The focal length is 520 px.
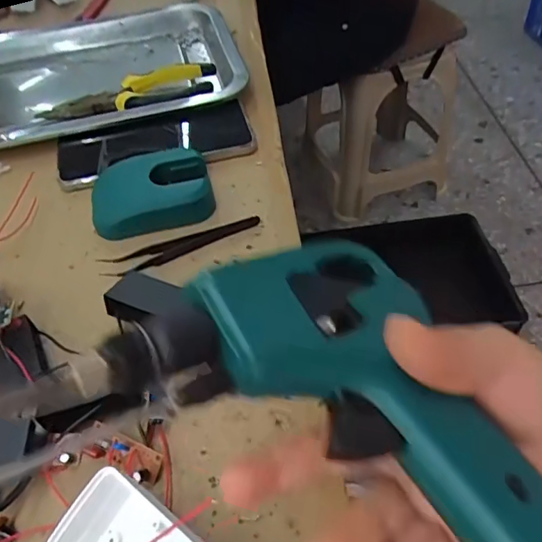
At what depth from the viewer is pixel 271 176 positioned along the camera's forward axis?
0.42 meters

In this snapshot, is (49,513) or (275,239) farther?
(275,239)

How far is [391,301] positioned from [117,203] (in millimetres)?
251

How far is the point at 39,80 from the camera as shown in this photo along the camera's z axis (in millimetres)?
572

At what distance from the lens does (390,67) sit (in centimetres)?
119.1

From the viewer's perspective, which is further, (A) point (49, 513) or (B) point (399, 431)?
(A) point (49, 513)

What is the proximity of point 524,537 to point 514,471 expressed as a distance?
2.0 centimetres

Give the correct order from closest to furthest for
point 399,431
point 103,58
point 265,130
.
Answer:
point 399,431, point 265,130, point 103,58

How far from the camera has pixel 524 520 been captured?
0.17 metres

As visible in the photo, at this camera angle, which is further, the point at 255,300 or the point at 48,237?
the point at 48,237

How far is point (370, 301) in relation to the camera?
204 millimetres

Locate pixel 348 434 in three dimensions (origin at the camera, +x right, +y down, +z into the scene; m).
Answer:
(0.027, 0.056, 0.179)

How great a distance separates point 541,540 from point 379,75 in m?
1.16

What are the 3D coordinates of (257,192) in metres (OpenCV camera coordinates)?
(-0.011, -0.062, 0.411)

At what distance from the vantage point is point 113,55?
0.56m

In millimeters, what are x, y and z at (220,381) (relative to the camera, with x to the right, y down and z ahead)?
(-17, 37, 175)

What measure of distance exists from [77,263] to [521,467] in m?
0.30

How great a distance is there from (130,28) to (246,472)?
0.54 m

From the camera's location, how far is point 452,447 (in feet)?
0.59

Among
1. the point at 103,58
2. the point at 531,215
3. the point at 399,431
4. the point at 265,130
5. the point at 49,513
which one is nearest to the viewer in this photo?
the point at 399,431

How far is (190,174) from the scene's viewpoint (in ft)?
1.34

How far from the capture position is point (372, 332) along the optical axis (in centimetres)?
19.0

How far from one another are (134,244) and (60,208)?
82 mm
